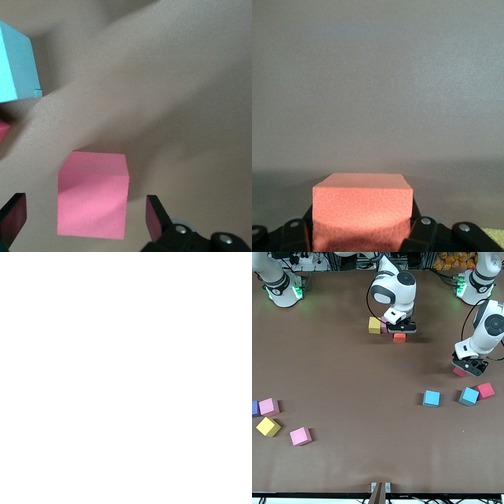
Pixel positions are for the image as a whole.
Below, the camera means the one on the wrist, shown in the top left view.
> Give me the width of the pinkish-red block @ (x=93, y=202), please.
I'd estimate 2.3 in.
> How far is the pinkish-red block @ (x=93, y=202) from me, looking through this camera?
Estimated at 6.8 in.
